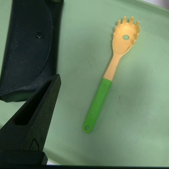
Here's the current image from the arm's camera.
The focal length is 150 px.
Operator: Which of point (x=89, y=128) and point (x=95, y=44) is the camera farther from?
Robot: point (x=95, y=44)
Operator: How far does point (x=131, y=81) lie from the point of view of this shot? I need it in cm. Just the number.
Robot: 21.5
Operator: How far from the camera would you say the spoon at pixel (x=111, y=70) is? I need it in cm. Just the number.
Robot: 21.0
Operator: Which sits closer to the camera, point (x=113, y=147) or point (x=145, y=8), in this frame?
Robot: point (x=113, y=147)
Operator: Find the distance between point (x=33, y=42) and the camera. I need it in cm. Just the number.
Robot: 21.6
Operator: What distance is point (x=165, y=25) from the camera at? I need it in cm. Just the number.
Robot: 22.3
